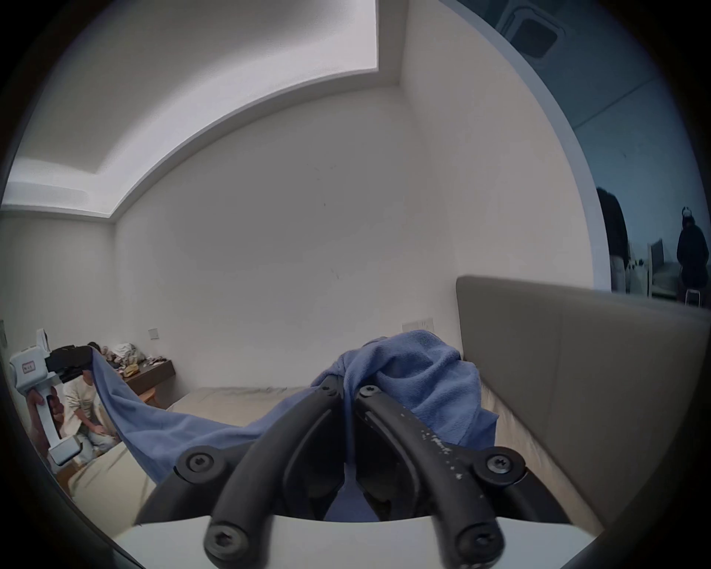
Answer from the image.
1. how about the spot at pixel (396, 233), is it farther than 200 cm from the camera
no
2. Compute the norm of the vector from the spot at pixel (420, 144) to the spot at pixel (499, 340). Give it in centimetres.
113.7 cm
3. what is distance between the spot at pixel (351, 186) and the spot at pixel (199, 413)
Give it in centimetres.
167.0 cm
4. What's the depth of the spot at pixel (415, 175) in this frame, in centimetres?
106.9 cm
5. Work out how far the spot at pixel (351, 186) is from the camera's viewpoint. Give it in centimetres.
110.0 cm
6. What depth would a depth sensor at the camera report for the spot at pixel (420, 144), in centimetres?
104.9 cm
7. what depth is the spot at pixel (199, 413) at
Give it in centimetres.
90.9 cm
